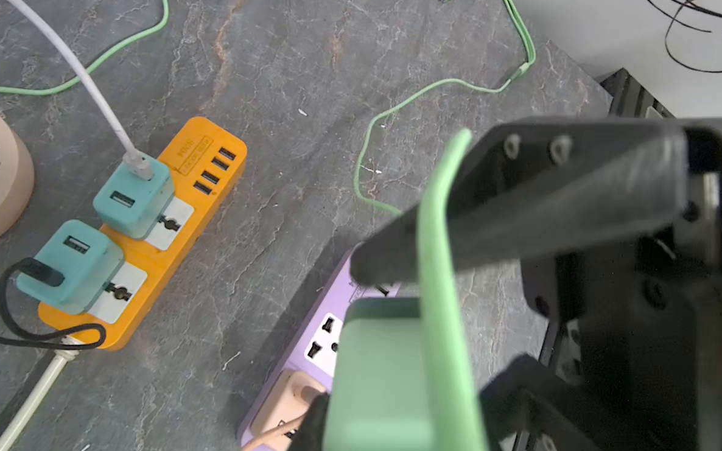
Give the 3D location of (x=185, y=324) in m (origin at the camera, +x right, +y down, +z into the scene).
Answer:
(-0.124, 0.065, 0.315)

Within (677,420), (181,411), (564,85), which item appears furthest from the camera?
(564,85)

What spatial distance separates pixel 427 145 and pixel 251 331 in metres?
0.24

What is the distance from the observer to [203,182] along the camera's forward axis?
31.2 centimetres

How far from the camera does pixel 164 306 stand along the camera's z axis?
313 millimetres

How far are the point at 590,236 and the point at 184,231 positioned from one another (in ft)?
0.90

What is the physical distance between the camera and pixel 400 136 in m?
0.41

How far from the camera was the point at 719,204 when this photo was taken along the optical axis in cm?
9.6

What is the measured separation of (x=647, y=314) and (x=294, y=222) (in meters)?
0.28

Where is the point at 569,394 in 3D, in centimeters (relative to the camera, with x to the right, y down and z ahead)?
(7.3, 5.5, 14.3)

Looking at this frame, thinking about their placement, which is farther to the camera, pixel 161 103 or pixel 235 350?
pixel 161 103

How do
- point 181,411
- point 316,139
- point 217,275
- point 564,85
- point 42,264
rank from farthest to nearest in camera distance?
1. point 564,85
2. point 316,139
3. point 217,275
4. point 181,411
5. point 42,264

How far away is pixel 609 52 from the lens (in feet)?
1.85

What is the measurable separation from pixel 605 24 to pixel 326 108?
1.463 ft

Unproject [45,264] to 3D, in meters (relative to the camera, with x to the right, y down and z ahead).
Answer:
(-0.154, 0.016, 0.218)

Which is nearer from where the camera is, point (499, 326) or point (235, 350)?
point (235, 350)

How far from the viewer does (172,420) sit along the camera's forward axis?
0.30 metres

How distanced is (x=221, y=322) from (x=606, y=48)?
0.62 m

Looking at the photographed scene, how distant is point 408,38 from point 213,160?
0.26m

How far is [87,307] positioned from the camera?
263 millimetres

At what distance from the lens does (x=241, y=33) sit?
1.254 feet

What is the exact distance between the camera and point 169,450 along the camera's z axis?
295 mm

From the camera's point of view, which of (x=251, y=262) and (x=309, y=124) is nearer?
(x=251, y=262)
